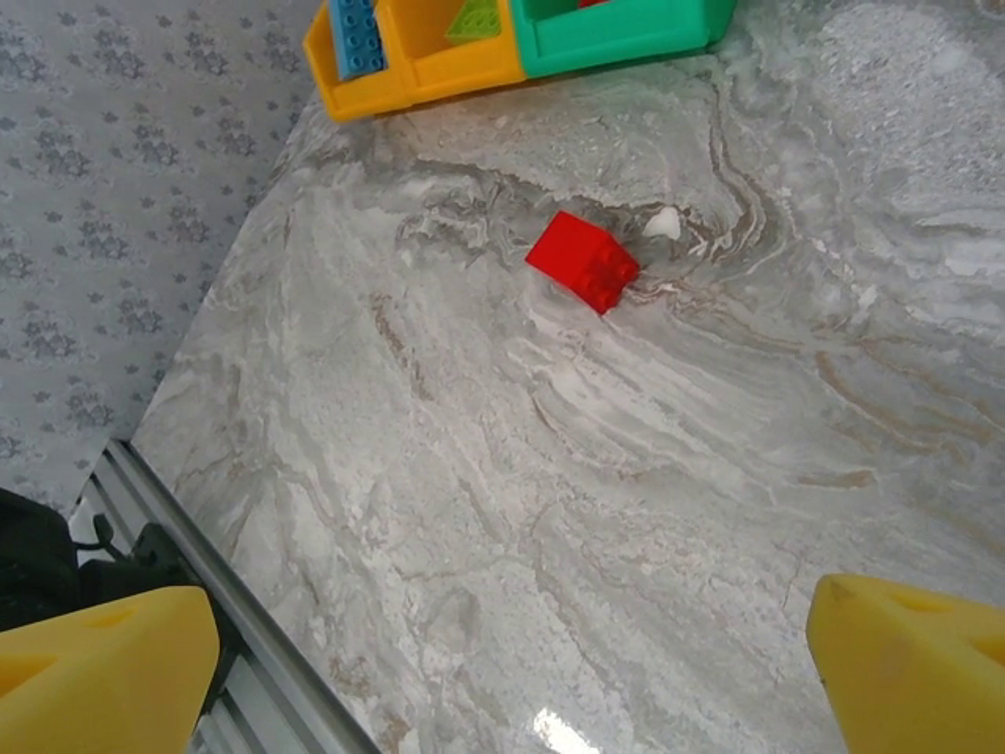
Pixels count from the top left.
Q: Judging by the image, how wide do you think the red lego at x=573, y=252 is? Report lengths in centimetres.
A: 3.0 cm.
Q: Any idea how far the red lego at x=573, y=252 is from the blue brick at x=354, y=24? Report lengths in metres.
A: 0.342 m.
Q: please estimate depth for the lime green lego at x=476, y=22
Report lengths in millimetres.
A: 425 mm.
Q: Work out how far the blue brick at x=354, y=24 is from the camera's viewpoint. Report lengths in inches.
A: 19.3 in.
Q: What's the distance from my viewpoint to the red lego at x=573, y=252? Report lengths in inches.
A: 11.3 in.
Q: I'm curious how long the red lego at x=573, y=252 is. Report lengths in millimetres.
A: 46 mm.
